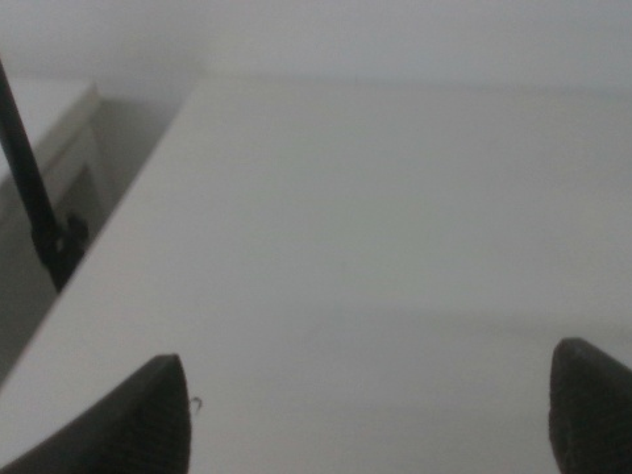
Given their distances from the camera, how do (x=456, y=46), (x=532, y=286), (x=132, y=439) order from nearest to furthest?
(x=132, y=439)
(x=532, y=286)
(x=456, y=46)

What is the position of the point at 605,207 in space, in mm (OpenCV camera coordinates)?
(215, -22, 433)

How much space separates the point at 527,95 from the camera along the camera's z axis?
58.9cm

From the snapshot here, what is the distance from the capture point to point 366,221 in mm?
426

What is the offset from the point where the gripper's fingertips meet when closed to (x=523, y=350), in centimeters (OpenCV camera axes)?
(10.5, 3.3, 21.3)

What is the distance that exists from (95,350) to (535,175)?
34.2cm

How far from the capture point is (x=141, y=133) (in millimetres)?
697

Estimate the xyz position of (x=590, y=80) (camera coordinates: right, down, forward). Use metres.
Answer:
(0.282, -0.161, 0.599)

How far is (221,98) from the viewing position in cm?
59.9

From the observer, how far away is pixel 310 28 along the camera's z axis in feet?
1.958

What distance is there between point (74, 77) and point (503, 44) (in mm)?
453

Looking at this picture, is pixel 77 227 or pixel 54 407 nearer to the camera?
pixel 54 407

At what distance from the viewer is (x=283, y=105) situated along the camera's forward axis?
0.581 m

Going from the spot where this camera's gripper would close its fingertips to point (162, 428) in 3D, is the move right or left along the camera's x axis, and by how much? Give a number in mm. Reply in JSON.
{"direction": "left", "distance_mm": 38}

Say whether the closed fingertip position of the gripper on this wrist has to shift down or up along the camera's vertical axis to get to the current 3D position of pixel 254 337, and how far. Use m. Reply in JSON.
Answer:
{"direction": "down", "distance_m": 0.027}

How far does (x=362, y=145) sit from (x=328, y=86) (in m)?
0.131

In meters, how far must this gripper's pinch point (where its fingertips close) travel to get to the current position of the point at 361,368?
0.212

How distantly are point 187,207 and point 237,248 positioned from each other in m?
0.063

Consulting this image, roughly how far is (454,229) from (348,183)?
9.5 centimetres

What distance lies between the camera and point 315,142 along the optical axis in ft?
1.700

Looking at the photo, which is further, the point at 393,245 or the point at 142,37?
the point at 142,37

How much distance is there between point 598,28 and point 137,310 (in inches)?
19.54

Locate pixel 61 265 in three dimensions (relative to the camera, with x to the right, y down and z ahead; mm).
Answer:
(-211, 24, 513)

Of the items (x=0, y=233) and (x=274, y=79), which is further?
(x=274, y=79)

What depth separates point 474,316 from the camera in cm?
35.3

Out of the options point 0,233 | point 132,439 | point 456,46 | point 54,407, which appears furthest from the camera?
point 456,46

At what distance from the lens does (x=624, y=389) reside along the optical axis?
90 millimetres
